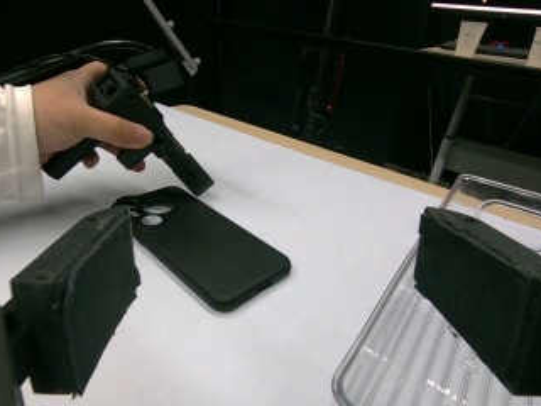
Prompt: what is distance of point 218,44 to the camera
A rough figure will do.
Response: Approximately 65 in

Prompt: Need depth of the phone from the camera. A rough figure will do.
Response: Approximately 11 in

